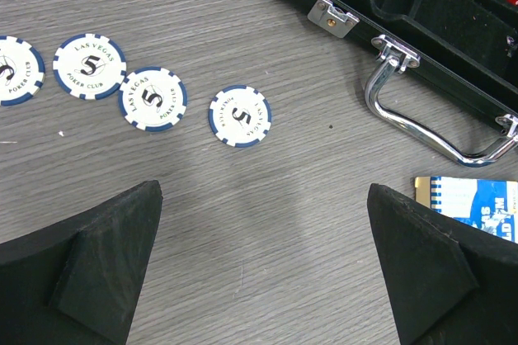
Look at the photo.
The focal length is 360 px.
Which of the two, the case handle @ 397,58 or the blue-and-white chip @ 3,63, is closer to the fingers of the gripper? the case handle
